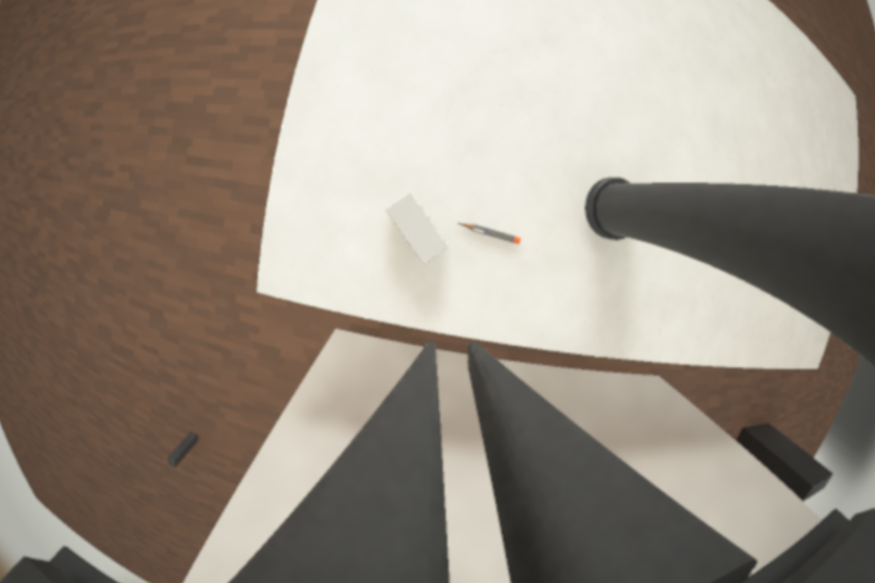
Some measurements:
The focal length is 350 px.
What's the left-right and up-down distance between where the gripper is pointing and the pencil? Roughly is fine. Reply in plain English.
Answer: It needs 75 millimeters to the right and 19 millimeters up.
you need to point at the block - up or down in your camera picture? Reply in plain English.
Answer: Shift up, then it points at the block.
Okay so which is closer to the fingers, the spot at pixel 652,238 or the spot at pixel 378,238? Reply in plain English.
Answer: It's the spot at pixel 652,238 that's closer.
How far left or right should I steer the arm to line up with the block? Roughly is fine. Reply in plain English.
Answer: Roughly 21 millimeters to the left.
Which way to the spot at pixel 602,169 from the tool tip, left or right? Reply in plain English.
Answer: I'm going with right.
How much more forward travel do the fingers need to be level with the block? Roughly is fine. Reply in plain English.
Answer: 286 millimeters along the approach axis.
